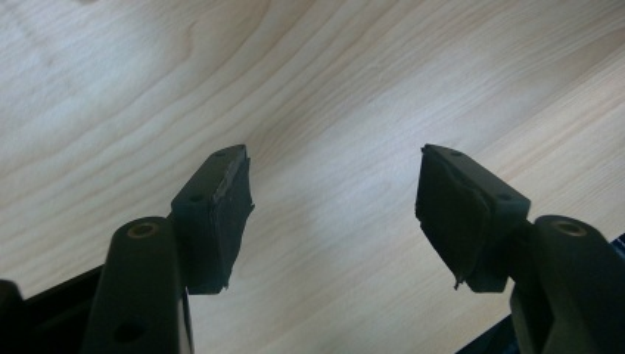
[request] The spot at pixel (574, 301) is how far from the camera?
[reply] ~5.3 cm
[request] From the camera, how far is the spot at pixel (322, 291)?
[reply] ~19.6 cm
[request] From this vantage point, how far off is the spot at pixel (282, 233)?
[reply] ~18.8 cm
